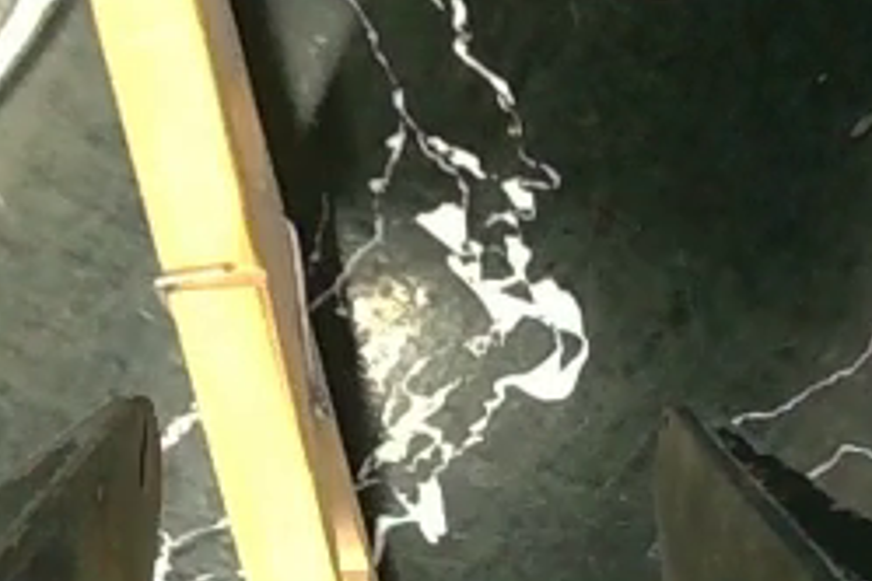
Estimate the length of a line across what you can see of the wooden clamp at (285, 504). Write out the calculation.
Real size ≈ 1.8 cm
Opposite edges: (226, 520), (352, 488)
Size in pixels = √((352 - 226)² + (520 - 488)²) = 130 px
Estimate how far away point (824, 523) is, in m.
0.105
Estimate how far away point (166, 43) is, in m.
0.162
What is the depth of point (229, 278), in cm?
17.0
